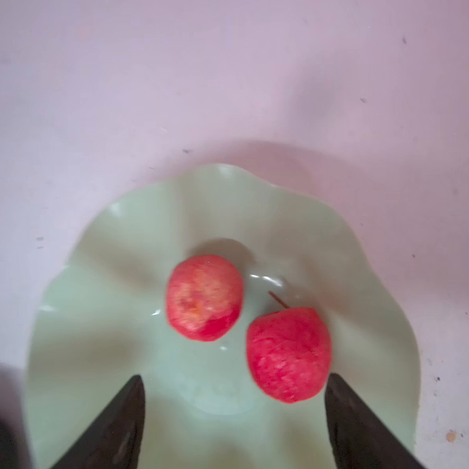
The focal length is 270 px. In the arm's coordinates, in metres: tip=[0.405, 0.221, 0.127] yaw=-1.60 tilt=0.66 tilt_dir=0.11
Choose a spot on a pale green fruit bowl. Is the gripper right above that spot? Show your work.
Pale green fruit bowl: at (132, 255)
Spot straight below the gripper: (246, 343)
Gap right in the picture ≈ -0.082 m
Gap up in the picture ≈ 0.055 m
Picture right, in the arm's axes = (cos(yaw), sin(yaw)) = (cos(-1.60), sin(-1.60)) = (-0.029, -1.000)
Picture up, in the arm's axes = (-sin(yaw), cos(yaw)) = (1.000, -0.029)
Move = gap right * picture right + gap up * picture up = -0.082 * (-0.029, -1.000) + 0.055 * (1.000, -0.029) = (0.057, 0.080) m
Target = tip + move = (0.405, 0.221) + (0.057, 0.080) = (0.462, 0.301) m
Length of the move = sqrt(0.057^2 + 0.080^2) = 0.098 m
Lined up (within 0.02 m)? 0.098 >= 0.02, so no
